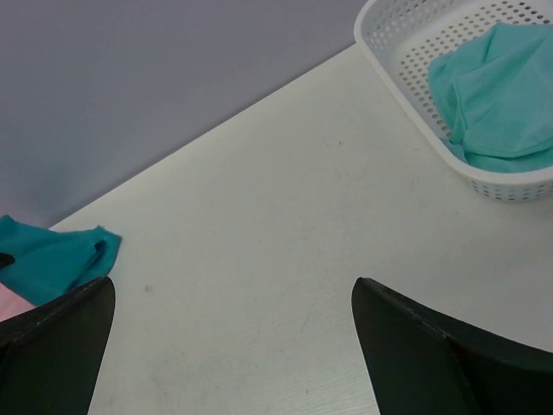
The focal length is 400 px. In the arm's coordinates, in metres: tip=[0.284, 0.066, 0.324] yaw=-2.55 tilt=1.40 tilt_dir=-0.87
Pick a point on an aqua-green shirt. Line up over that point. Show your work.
Aqua-green shirt: at (498, 100)
Where the gripper would land: (404, 382)
Error right in the picture ≈ 0.157 m
Error up in the picture ≈ 0.274 m
Picture right, in the arm's axes = (cos(yaw), sin(yaw)) = (cos(-2.55), sin(-2.55)) = (-0.830, -0.558)
Picture up, in the arm's axes = (-sin(yaw), cos(yaw)) = (0.558, -0.830)
Move = error right * picture right + error up * picture up = 0.157 * (-0.830, -0.558) + 0.274 * (0.558, -0.830) = (0.023, -0.315) m
Target = tip + move = (0.284, 0.066) + (0.023, -0.315) = (0.307, -0.249) m
Length of the move = sqrt(0.023^2 + (-0.315)^2) = 0.316 m
Lined up before the move (within 0.02 m)? 0.316 >= 0.02, so no
